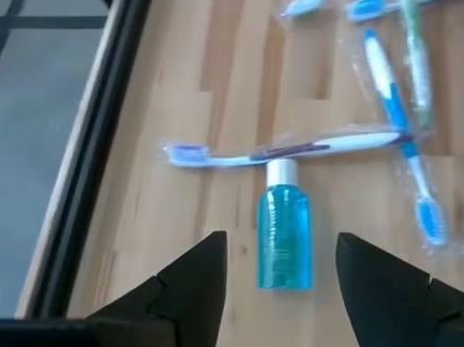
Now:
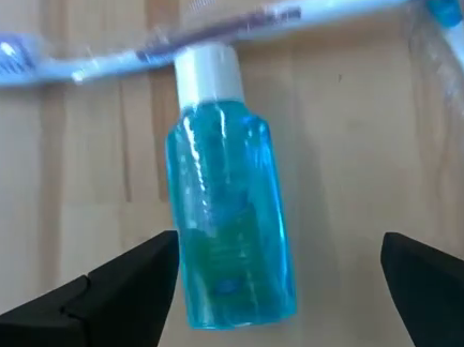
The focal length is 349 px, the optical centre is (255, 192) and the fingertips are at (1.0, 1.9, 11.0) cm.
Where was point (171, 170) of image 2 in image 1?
[259, 214]
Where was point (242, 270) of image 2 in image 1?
[285, 261]
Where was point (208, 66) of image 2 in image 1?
[282, 169]
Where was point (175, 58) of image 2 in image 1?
[267, 162]
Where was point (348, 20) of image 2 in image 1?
[357, 150]
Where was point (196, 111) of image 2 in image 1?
[274, 188]
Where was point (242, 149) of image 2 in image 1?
[294, 207]
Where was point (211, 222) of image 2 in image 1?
[274, 238]
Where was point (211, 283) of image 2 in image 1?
[271, 266]
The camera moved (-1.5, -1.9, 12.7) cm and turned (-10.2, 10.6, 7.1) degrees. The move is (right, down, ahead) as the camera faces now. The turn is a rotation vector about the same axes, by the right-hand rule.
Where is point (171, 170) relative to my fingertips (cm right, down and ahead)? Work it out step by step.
Same point in image 1: (259, 214)
Lens distortion: small
With the camera's turn undone = (259, 214) rotated by (10.2, -10.6, -7.1) degrees = (193, 155)
Parallax in x = 193 - 171 = 22 px
Pixels from centre = 193 - 255 = -62 px
Depth = (focal length * move right - pixels from centre * move ahead) / parallax = (349 * (-1.5) - (-62) * 12.7) / 22 = (-523.5 - (-787.4)) / 22 = 263.9 / 22 = 12.0 cm
Right of the camera = (x - centre x) * depth / focal length = (171 - 255) * 12.0 / 349 = -2.9 cm
Down from the camera = (y - centre y) * depth / focal length = (170 - 192) * 12.0 / 349 = -0.8 cm
Offset = (right, down, depth) - fingertips = (-2.9, -0.8, 12.0) - (1.0, 1.9, 11.0) = (-3.9, -2.7, 1.0) cm
Between the fingers? no
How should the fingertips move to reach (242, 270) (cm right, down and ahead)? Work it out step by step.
Same point in image 1: (285, 261)
Lens distortion: small
With the camera's turn undone = (285, 261) rotated by (10.2, -10.6, -7.1) degrees = (225, 198)
Parallax in y = 198 - 270 = -72 px
Pixels from centre = 198 - 192 = 6 px
Depth = (focal length * move down - pixels from centre * move ahead) / parallax = (349 * (-1.9) - 6 * 12.7) / (-72) = (-663.1 - 76.2) / (-72) = -739.3 / (-72) = 10.3 cm
Right of the camera = (x - centre x) * depth / focal length = (242 - 255) * 10.3 / 349 = -0.4 cm
Down from the camera = (y - centre y) * depth / focal length = (270 - 192) * 10.3 / 349 = 2.3 cm
Offset = (right, down, depth) - fingertips = (-0.4, 2.3, 10.3) - (1.0, 1.9, 11.0) = (-1.4, 0.4, -0.7) cm
Between the fingers? yes
